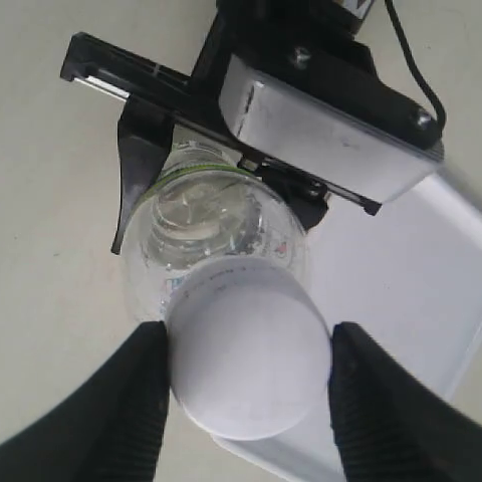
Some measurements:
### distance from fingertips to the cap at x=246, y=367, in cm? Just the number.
2.5

